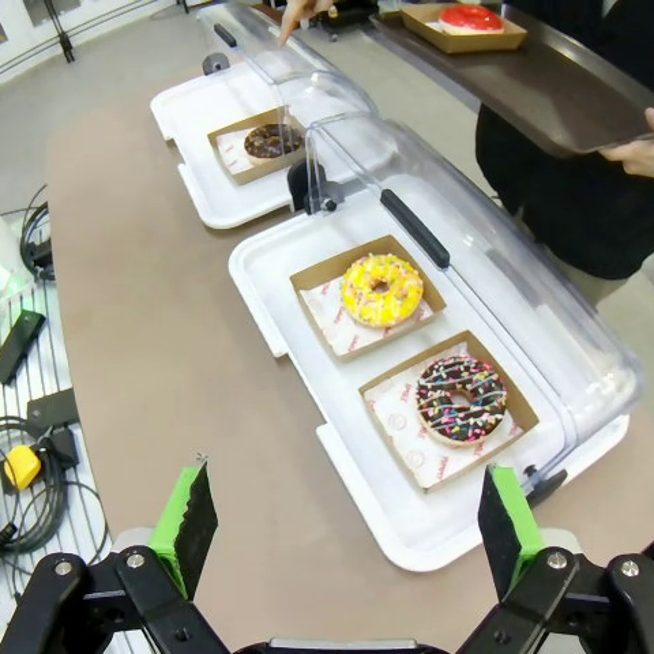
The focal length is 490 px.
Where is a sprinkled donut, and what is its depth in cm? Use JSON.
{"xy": [459, 425], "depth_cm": 46.3}
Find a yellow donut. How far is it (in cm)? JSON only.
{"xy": [383, 286], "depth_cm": 56.7}
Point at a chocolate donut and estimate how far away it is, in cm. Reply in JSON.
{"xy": [269, 142], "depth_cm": 73.9}
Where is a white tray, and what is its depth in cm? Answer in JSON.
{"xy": [423, 530], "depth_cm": 44.5}
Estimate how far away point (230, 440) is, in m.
0.524
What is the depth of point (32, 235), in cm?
91.6
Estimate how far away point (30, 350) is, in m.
0.803
